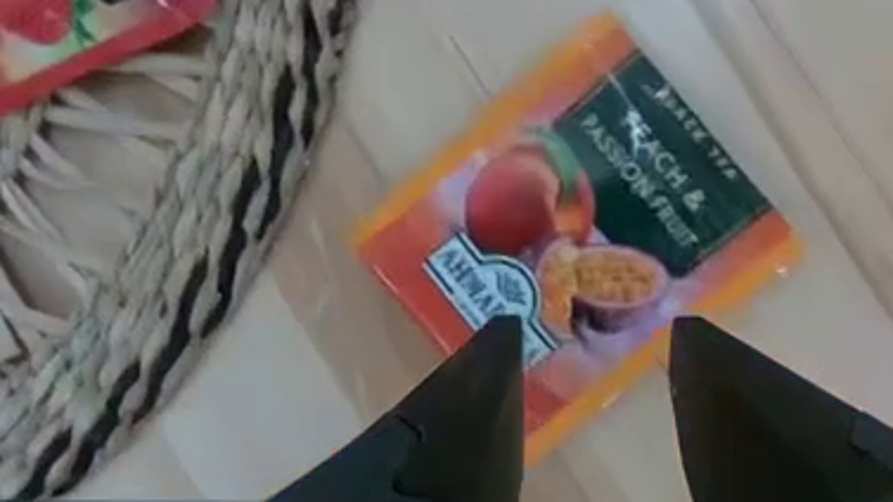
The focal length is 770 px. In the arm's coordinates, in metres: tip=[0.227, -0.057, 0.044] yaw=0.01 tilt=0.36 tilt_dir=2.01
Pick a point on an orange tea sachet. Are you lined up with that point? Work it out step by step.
Orange tea sachet: pixel (586, 221)
Where the gripper would land: (613, 291)
Offset right in the image ~ -0.006 m
Offset up in the image ~ 0.014 m
Image right, in the arm's axes = (cos(yaw), sin(yaw)) = (cos(0.01), sin(0.01)) = (1.000, 0.010)
Image up, in the arm's axes = (-sin(yaw), cos(yaw)) = (-0.010, 1.000)
Move = offset right * image right + offset up * image up = -0.006 * (1.000, 0.010) + 0.014 * (-0.010, 1.000) = (-0.006, 0.014) m
New position = tip + move = (0.227, -0.057) + (-0.006, 0.014) = (0.221, -0.043) m
Length of the move = sqrt((-0.006)**2 + 0.014**2) = 0.015 m
Lined up (within 0.02 m)? 0.015 < 0.02, so yes
